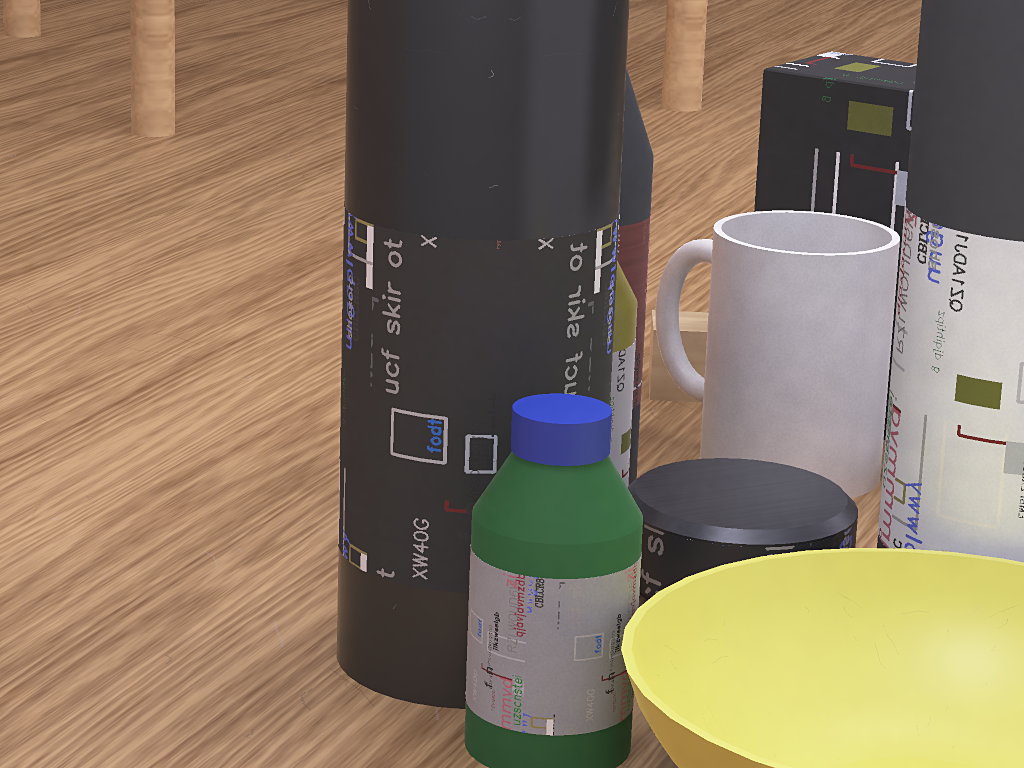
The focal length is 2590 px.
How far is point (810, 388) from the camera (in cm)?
101.9
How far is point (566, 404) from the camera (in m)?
0.781
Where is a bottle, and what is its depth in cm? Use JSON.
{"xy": [552, 595], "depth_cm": 76.7}
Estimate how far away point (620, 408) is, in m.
0.942
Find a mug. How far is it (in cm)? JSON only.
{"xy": [790, 340], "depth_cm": 101.4}
